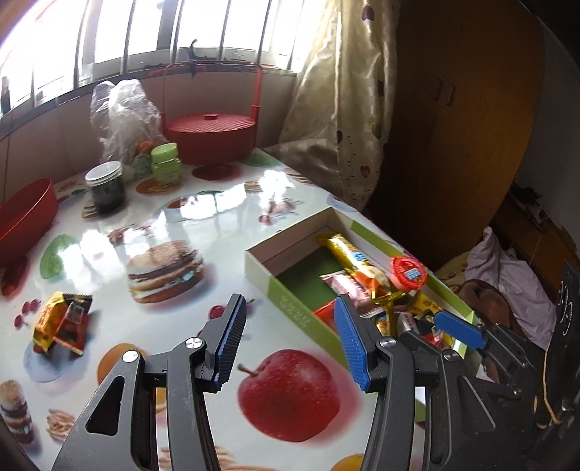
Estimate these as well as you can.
Report the point-to-point distance between point [124, 130] and point [349, 419]. I need it in mm. A rough figure will do. Answer in JSON. -> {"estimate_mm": 537}
I need to know which is nearer the camera, point [444, 151] or point [256, 355]. Answer in JSON. -> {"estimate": "point [256, 355]"}
distance camera point [381, 200]
I need it in mm. A rough figure will do. Answer in JSON. -> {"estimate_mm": 962}
So which is further, point [349, 419] or point [177, 107]? Answer in JSON. -> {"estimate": "point [177, 107]"}
What's the depth to point [353, 67] (mm)? A rough figure will do. Answer in JSON. -> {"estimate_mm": 529}
